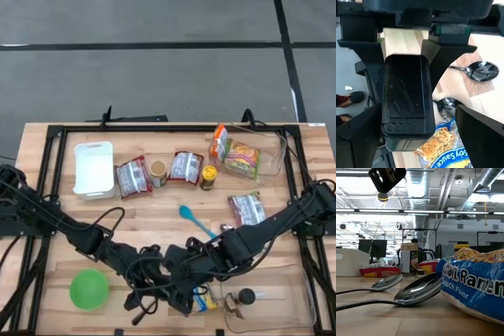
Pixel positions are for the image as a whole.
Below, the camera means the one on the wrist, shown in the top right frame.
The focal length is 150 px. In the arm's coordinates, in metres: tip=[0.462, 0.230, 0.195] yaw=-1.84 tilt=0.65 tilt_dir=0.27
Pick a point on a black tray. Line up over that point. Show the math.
Black tray: at (406, 97)
Going straight down, the gripper lands at: (420, 110)
Gap right in the image ≈ -0.002 m
Gap up in the image ≈ 0.007 m
Image right, in the arm's axes = (cos(yaw), sin(yaw)) = (cos(-1.84), sin(-1.84)) = (-0.266, -0.964)
Image up, in the arm's axes = (-sin(yaw), cos(yaw)) = (0.964, -0.266)
Move = gap right × image right + gap up × image up = -0.002 × (-0.266, -0.964) + 0.007 × (0.964, -0.266) = (0.007, 0.000) m
Target = tip + move = (0.462, 0.230) + (0.007, 0.000) = (0.469, 0.230) m
Length of the move = √(0.007² + 0.000²) = 0.007 m
Already lined up (within 0.02 m)? 0.007 < 0.02, so yes
